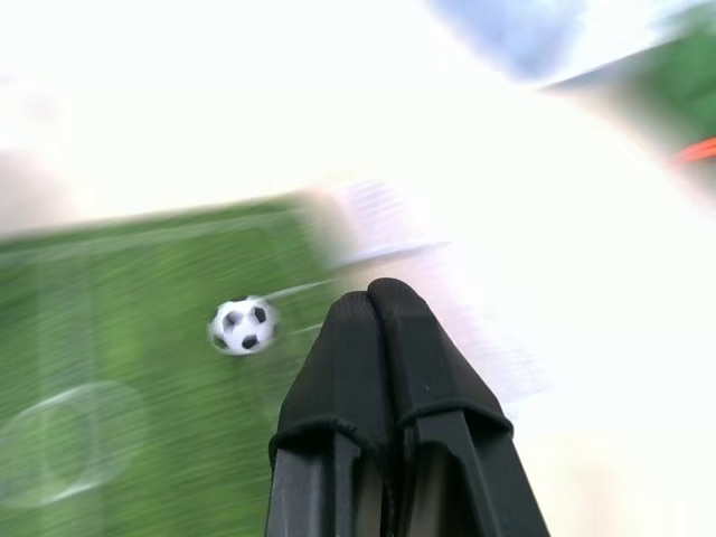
Point column 209, row 465 vs point column 167, row 348: is the first one nearer the camera?
Yes
camera to the ball @ column 243, row 326 distance pls
Report lengths in centimetres. No need to be exact. Leave out the unit.
18
Which one is more in the foreground, point column 520, row 414 or point column 228, row 235?
point column 520, row 414
Between point column 196, row 365 and point column 270, row 225, which is at greater depth?
point column 270, row 225
Depth of point column 125, row 284 from the viewer, in centimetres? No need to be exact. Leave out the unit.
20
Length of the straight line joining the ball @ column 243, row 326 and point column 125, row 284, in centimetres? No need to be exact. Leave out the unit.
7
